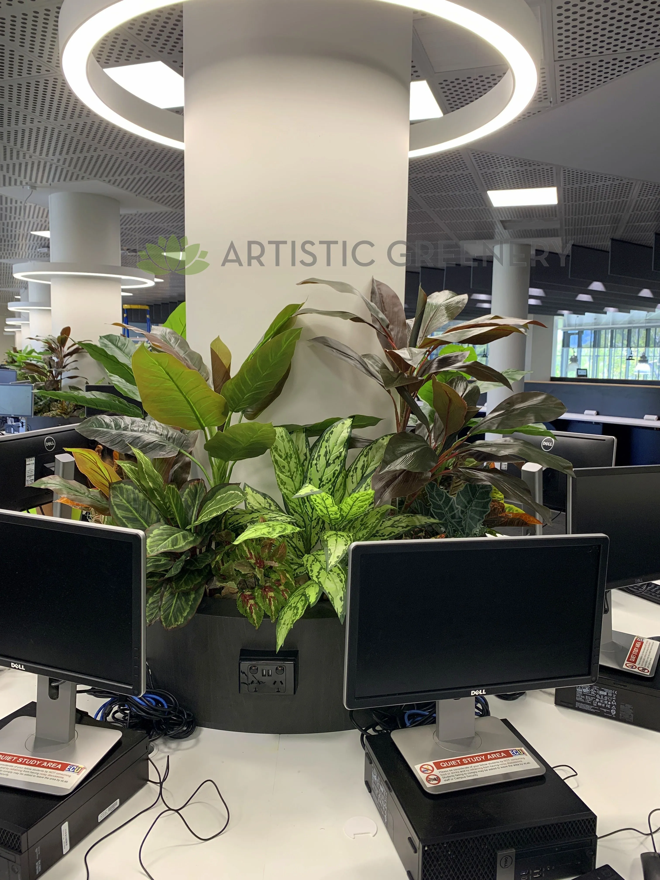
Q: Am I right that the dell monitor located at (471, 638) is wider than 0.7 m? True or false?
A: False
Q: The dell monitor located at (471, 638) or the round planter box, which one's closer?
A: dell monitor
Q: In three-dimensional space, how far apart are the dell monitor located at (471, 638) and the round planter box located at (217, 671)? Answer in metres. Leave out the unit.
A: 0.57
